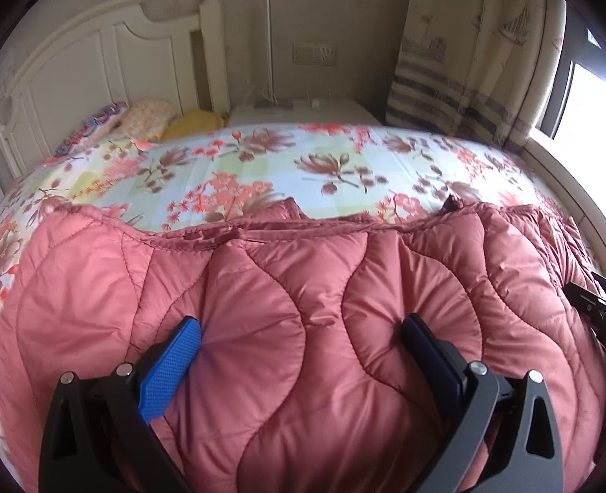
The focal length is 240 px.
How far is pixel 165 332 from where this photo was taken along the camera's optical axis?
0.337ft

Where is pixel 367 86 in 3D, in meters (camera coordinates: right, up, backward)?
(0.280, 0.698, -0.862)

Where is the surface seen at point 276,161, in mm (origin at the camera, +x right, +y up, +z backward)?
(-29, 97, -262)

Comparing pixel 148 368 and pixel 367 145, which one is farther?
pixel 367 145

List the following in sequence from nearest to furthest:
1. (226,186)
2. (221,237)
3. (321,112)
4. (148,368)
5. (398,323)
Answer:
1. (148,368)
2. (398,323)
3. (221,237)
4. (226,186)
5. (321,112)

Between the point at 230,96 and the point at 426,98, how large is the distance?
0.738 metres

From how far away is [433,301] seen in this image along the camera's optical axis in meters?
0.112

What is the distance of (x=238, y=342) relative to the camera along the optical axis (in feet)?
0.319

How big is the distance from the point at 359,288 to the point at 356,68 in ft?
3.443

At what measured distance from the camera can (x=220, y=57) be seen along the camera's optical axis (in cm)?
66.3

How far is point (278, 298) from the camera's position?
0.360 ft

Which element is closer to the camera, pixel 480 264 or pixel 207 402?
pixel 207 402

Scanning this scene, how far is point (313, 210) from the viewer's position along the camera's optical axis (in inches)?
8.29

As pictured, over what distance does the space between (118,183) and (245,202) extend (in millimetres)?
200

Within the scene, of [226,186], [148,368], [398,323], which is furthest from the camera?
[226,186]

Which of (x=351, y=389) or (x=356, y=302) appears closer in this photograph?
(x=351, y=389)

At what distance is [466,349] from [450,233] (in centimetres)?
7.2

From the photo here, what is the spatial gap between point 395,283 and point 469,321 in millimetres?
47

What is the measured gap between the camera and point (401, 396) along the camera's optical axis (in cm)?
8.2

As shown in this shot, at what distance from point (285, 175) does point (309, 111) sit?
663 mm

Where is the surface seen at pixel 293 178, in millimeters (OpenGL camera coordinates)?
(-10, 69, -241)

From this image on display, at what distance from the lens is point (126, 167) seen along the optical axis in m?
0.269

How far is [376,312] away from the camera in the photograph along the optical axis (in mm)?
106
